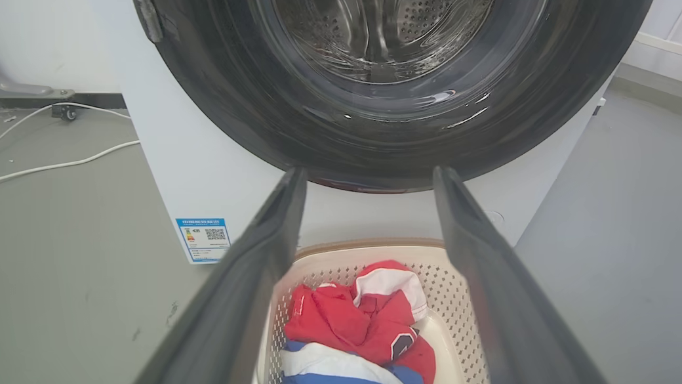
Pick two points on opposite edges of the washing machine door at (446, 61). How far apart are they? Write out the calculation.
Actual size ≈ 47.4 cm
Endpoints: (164, 61), (620, 61)
Size in the image = 620 - 164 = 456 px
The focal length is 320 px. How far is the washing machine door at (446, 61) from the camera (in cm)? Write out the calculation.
Depth = focal length · actual size / size in the image = 320 · 47.4 / 456 = 33.3 cm
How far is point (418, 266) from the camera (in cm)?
50.8
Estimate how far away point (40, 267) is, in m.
0.54
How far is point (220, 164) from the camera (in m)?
0.42
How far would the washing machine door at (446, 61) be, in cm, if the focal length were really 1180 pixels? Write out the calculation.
Depth = focal length · actual size / size in the image = 1180 · 47.4 / 456 = 122.7 cm
